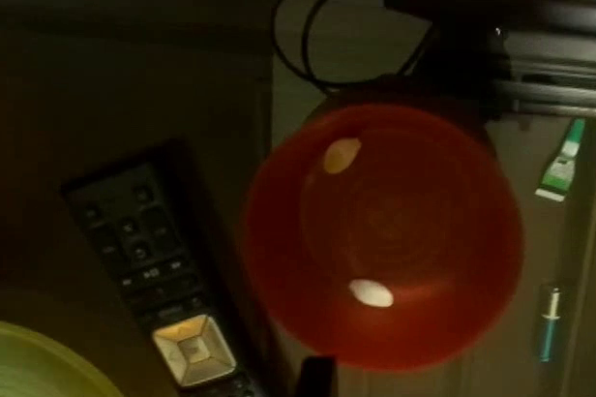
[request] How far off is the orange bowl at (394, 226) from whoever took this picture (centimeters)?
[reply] 33.8 centimeters
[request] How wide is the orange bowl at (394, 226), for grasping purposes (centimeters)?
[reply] 12.0 centimeters
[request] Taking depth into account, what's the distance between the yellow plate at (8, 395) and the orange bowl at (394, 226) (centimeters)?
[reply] 23.6 centimeters
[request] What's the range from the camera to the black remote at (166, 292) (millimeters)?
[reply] 336 millimeters
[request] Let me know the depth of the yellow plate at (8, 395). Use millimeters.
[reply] 391 millimeters
